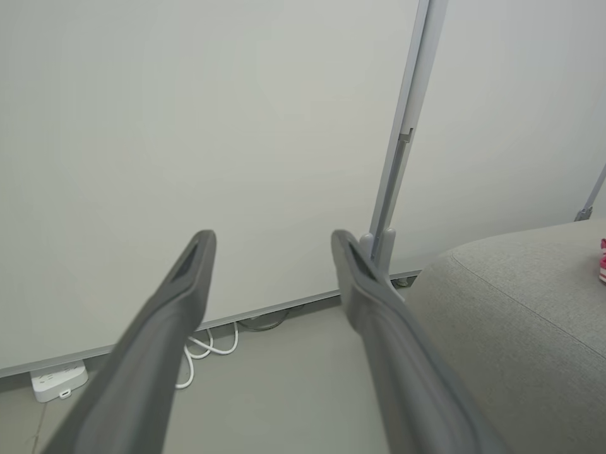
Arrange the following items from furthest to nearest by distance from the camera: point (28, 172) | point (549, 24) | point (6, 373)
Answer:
point (549, 24), point (6, 373), point (28, 172)

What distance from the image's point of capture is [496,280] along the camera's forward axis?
0.475 meters

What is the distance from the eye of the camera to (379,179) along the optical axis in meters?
0.726

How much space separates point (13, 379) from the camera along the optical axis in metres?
0.572

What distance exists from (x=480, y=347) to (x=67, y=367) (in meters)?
0.742

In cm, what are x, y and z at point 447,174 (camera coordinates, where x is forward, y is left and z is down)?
(83.7, -38.3, -13.9)

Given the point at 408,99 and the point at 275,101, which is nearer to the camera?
the point at 275,101

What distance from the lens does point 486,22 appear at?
26.33 inches

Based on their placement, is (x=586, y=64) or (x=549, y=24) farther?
(x=586, y=64)

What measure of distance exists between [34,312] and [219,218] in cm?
35.6

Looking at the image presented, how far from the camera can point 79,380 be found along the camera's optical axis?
58.0 centimetres

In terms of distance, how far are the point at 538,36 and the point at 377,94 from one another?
0.495 meters

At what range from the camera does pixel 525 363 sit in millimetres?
406

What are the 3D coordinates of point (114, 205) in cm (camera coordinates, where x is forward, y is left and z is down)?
(48.3, 30.8, -3.5)

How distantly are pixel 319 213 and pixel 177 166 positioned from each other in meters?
0.314

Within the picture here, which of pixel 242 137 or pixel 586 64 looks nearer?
pixel 242 137

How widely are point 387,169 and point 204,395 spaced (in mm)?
625

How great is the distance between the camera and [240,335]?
0.759 metres

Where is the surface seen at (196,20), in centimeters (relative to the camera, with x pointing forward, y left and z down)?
(42.6, 15.5, -30.2)

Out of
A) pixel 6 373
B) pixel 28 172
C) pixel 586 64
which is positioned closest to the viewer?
pixel 28 172

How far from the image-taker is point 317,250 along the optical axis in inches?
28.90

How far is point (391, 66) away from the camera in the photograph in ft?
2.001

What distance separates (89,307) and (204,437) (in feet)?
1.021
